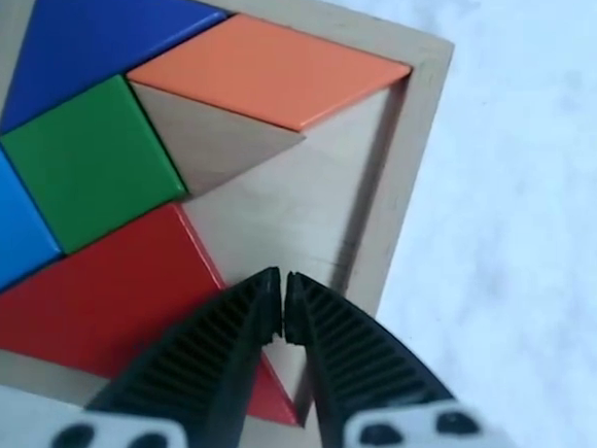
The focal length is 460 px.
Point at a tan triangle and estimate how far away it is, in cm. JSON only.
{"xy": [213, 144], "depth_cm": 13.4}
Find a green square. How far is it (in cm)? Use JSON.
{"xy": [92, 163], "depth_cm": 13.0}
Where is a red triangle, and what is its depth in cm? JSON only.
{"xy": [90, 312], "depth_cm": 13.1}
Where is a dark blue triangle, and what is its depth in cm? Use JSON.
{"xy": [97, 24], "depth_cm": 13.1}
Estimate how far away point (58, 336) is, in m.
0.131
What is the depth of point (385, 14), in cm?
14.3
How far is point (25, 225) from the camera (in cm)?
12.9
